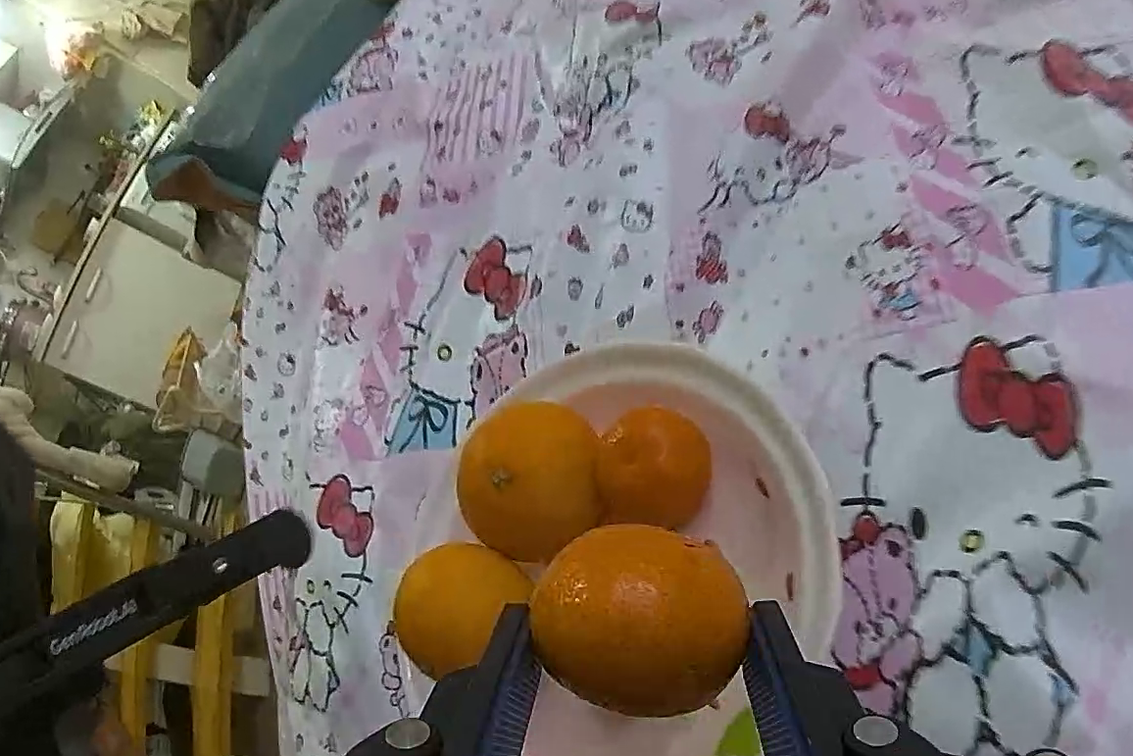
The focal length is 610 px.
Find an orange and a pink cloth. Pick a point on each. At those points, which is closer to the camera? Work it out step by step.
Orange: at (635, 612), depth ≈ 9.8 cm
Pink cloth: at (1038, 147), depth ≈ 17.5 cm
Compare the depths: 9.8 < 17.5
Closer to the camera: orange
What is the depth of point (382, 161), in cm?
39.9
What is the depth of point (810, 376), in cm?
21.0
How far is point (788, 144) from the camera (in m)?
0.242
